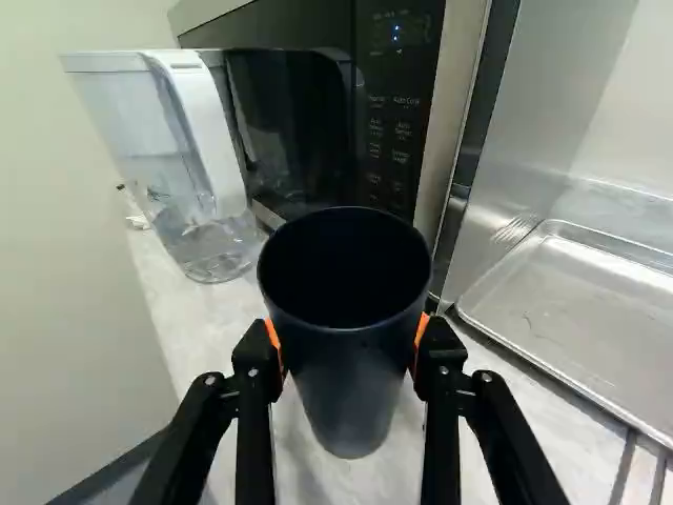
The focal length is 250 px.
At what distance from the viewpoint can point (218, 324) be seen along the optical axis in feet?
0.96

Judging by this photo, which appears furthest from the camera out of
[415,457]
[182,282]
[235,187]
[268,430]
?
[182,282]

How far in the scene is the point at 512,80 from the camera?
0.14 m

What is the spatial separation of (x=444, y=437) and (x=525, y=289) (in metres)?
0.30

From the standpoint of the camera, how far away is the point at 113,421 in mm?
765

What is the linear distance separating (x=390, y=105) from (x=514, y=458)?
0.609ft

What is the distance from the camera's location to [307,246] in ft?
0.47

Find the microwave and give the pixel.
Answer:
[305, 116]

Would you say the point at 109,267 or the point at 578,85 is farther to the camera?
the point at 109,267

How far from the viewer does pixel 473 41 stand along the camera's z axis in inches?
4.50

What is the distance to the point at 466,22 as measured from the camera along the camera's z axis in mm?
112

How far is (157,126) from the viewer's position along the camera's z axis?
220 mm

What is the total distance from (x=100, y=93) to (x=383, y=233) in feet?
0.86

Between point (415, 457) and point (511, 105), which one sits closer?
point (511, 105)

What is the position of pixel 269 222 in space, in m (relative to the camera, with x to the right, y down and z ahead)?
(-0.121, -0.063, 0.395)

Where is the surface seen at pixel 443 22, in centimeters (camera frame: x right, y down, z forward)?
(4.6, -11.5, 11.7)

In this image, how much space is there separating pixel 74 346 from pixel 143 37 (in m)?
0.73

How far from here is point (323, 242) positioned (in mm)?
147
